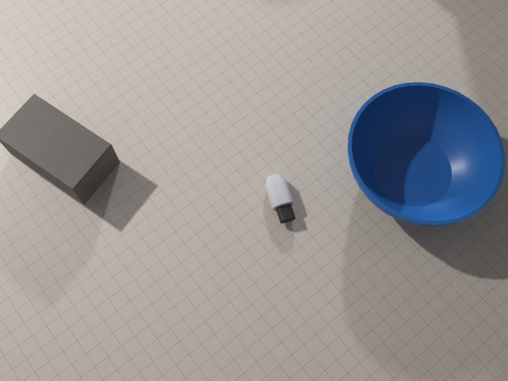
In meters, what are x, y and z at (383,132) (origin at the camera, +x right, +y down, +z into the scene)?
(0.107, -0.047, 0.474)

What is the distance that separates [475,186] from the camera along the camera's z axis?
448mm

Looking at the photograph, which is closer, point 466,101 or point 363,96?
point 466,101

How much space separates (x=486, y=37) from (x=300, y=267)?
277 mm

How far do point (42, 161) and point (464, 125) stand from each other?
331 millimetres

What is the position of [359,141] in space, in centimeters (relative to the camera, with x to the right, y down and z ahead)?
(8.5, -3.9, 45.9)

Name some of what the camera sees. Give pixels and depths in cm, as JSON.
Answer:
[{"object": "block", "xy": [59, 148], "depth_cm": 43.7}]

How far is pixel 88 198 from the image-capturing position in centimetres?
45.7

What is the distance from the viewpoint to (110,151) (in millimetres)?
444

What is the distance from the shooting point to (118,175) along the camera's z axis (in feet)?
1.531

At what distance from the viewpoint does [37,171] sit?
1.515ft

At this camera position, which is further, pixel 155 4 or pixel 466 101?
pixel 155 4

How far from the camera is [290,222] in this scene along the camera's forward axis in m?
0.454

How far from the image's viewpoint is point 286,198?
448 mm

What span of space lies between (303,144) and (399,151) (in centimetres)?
7.9

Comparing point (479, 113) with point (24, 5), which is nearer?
point (479, 113)

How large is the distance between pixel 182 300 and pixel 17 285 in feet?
0.408

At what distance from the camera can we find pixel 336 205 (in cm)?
46.0
